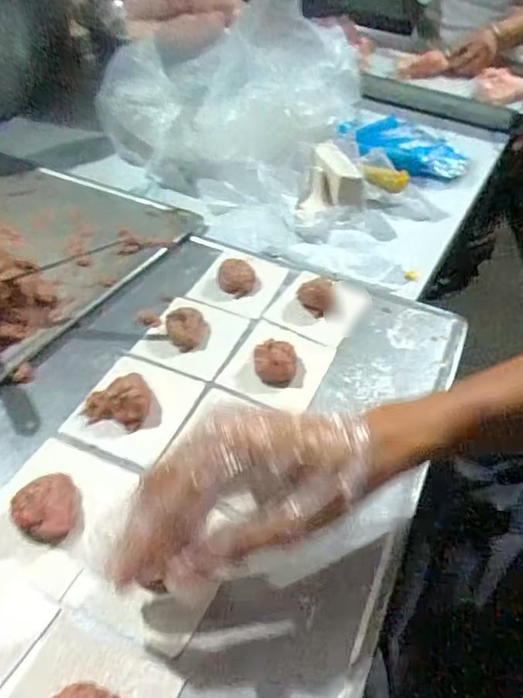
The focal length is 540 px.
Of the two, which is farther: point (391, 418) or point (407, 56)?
point (407, 56)

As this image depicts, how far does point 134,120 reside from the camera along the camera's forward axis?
61.9 centimetres

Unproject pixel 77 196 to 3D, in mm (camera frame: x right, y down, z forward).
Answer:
(-210, -175, 615)

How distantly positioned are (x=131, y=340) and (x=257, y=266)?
0.150m

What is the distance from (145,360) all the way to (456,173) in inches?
21.67

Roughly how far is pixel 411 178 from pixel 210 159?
27.1cm

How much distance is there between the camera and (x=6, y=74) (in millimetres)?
771

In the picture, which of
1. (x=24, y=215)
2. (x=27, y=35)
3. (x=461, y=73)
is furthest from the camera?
(x=461, y=73)

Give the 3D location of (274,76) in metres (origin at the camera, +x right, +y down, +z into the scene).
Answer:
(0.014, -0.309, 0.609)

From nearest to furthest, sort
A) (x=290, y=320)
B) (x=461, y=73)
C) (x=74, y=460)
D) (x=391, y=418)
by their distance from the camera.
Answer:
(x=391, y=418) < (x=74, y=460) < (x=290, y=320) < (x=461, y=73)

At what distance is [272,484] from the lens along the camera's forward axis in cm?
23.7

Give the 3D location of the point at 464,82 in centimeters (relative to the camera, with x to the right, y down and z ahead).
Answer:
(40.5, -53.2, 107.2)

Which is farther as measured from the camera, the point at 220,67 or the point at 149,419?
the point at 220,67

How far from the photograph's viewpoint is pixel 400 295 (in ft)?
1.723

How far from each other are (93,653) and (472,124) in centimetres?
99.0

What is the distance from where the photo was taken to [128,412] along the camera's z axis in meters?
0.376

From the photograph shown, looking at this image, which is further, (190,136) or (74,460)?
(190,136)

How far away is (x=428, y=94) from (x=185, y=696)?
1.034 metres

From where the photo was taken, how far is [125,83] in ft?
2.098

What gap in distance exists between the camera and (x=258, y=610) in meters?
0.292

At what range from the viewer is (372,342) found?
0.469 meters

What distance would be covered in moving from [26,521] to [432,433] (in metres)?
0.228

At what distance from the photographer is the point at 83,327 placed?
1.472ft
